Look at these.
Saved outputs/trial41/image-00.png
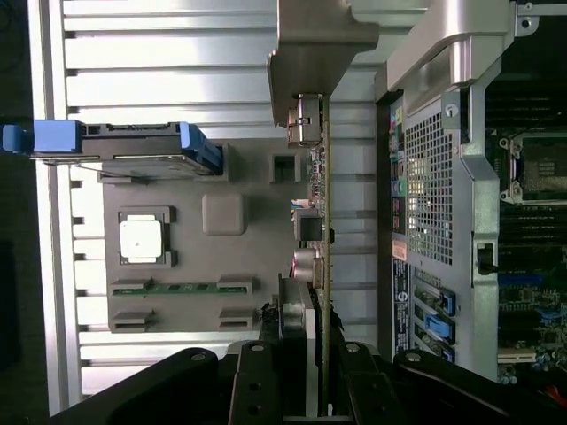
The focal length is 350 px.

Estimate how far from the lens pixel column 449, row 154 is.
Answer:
9.6 in.
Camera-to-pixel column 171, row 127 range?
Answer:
8.8 in.
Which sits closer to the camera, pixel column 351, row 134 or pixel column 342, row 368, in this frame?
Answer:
Pixel column 342, row 368.
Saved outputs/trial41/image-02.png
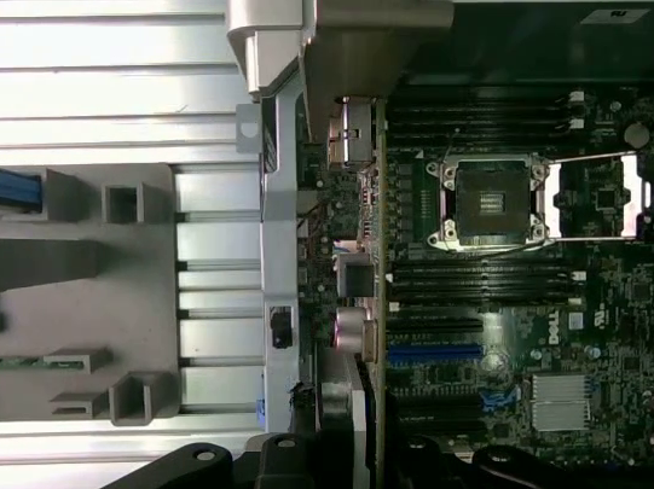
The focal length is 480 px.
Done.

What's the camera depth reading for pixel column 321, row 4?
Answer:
3.5 in.
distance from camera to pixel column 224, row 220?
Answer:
15.3 in.
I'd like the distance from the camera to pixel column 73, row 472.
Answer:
15.1 in.
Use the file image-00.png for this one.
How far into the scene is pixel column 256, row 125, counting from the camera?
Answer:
14.9 in.
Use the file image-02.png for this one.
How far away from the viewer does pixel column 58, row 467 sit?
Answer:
15.0 in.
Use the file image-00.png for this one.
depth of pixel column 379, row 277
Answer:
14.6 in.
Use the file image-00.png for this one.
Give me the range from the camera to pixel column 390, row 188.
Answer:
14.3 in.
